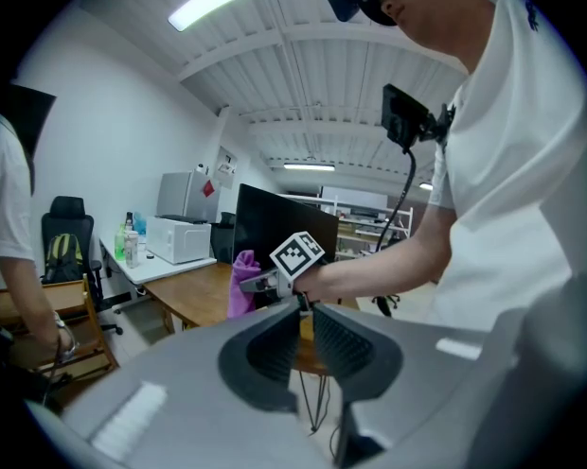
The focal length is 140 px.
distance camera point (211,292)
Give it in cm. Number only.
58

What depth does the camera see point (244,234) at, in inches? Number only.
14

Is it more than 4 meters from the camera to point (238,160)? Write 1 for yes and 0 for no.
0

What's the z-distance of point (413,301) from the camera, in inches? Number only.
75

